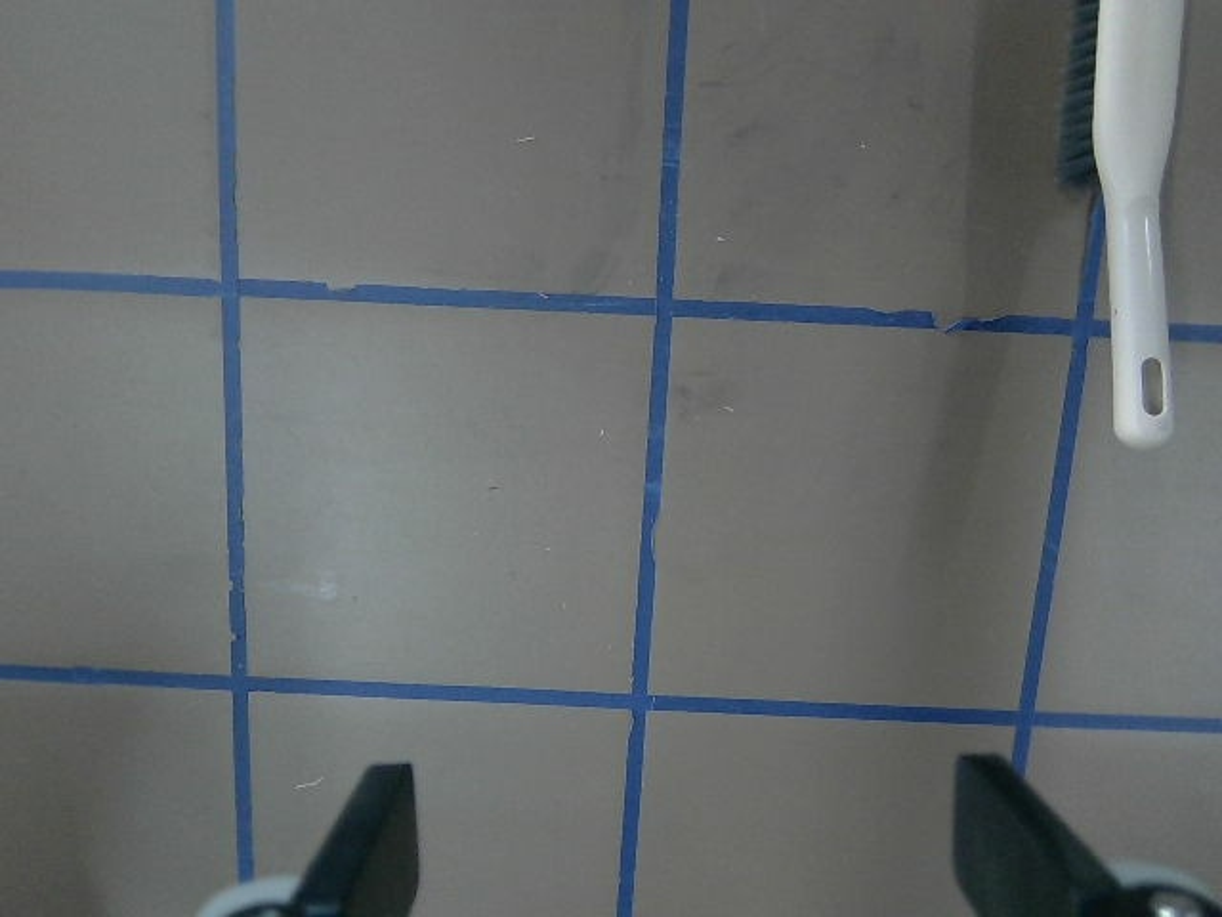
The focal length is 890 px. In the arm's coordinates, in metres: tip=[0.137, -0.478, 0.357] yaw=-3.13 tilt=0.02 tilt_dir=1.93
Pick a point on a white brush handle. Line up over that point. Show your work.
White brush handle: pixel (1138, 29)
Going straight down, the gripper lands at: (637, 487)
Offset right in the image ≈ 0.241 m
Offset up in the image ≈ 0.227 m
Image right, in the arm's axes = (cos(yaw), sin(yaw)) = (cos(-3.13), sin(-3.13)) = (-1.000, -0.012)
Image up, in the arm's axes = (-sin(yaw), cos(yaw)) = (0.012, -1.000)
Move = offset right × image right + offset up × image up = 0.241 × (-1.000, -0.012) + 0.227 × (0.012, -1.000) = (-0.238, -0.230) m
Target = tip + move = (0.137, -0.478) + (-0.238, -0.230) = (-0.101, -0.708) m
Distance to move = √((-0.238)² + (-0.230)²) = 0.331 m
Lined up before moving (within 0.02 m)? 0.331 ≥ 0.02, so no
